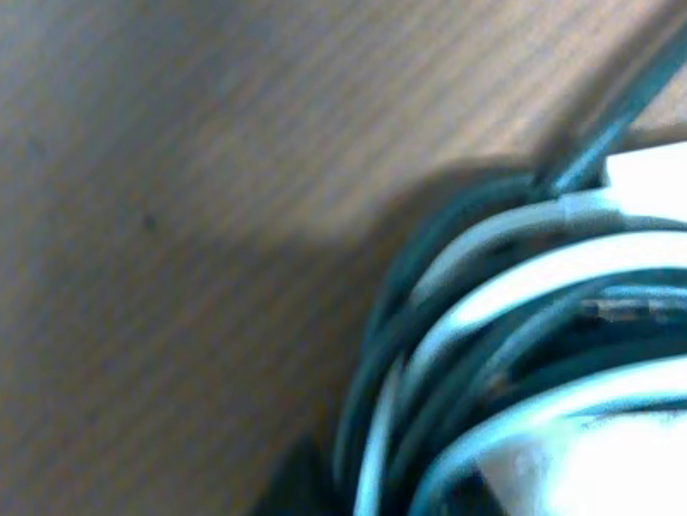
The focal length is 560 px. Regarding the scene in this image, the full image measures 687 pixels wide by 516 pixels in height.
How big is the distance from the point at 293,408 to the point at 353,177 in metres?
0.044

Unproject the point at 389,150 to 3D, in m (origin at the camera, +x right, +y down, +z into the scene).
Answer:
(0.009, -0.020, 0.102)

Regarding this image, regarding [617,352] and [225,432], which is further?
[225,432]

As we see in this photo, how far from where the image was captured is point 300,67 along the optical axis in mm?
106

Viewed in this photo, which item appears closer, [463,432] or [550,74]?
[463,432]

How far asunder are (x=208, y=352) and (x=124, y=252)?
0.082 ft

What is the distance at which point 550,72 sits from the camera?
99 mm

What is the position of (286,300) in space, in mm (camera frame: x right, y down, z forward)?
(-10, 8, 103)

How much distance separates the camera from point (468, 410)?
0.263 ft

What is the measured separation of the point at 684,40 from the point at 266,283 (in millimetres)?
88

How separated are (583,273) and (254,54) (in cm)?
7.2

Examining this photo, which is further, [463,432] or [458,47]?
[458,47]

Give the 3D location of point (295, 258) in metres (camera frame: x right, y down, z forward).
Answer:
(-0.009, 0.000, 0.103)

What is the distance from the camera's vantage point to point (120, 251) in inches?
4.26

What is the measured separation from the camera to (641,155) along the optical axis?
0.092m

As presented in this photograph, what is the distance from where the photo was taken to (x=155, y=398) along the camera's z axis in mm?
105

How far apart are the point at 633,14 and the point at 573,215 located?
4.0 centimetres

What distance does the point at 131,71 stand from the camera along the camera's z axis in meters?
0.110

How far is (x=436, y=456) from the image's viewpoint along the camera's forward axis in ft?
0.255

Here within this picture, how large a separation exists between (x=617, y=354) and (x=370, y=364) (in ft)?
0.123

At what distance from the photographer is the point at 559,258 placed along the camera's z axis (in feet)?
0.271
